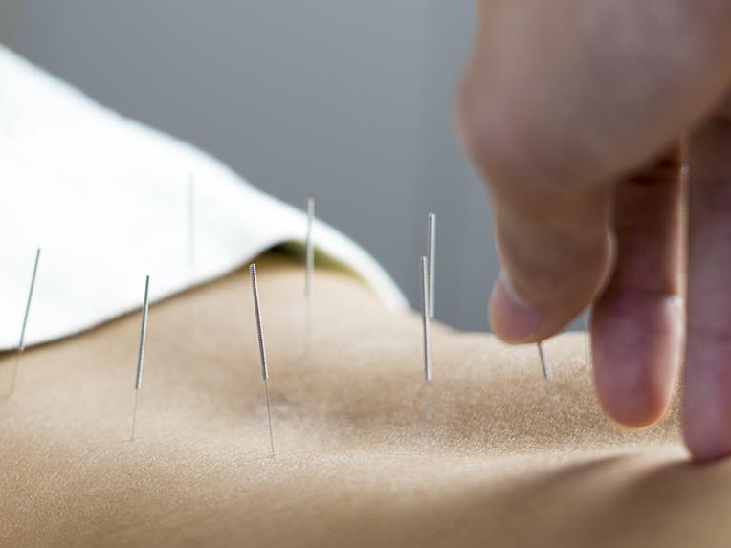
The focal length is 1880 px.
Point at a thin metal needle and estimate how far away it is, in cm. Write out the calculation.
Pixel: (263, 357)
Opposite edges: (252, 265), (272, 456)
Span in pixels = √((272 - 252)² + (456 - 265)²) = 192 px
Actual span ≈ 4.3 cm
Depth = focal length · actual span / span in pixels = 1880 · 4.3 / 192 = 42.1 cm
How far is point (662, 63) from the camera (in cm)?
30.2
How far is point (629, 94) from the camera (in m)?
0.306
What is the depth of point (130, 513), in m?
0.368
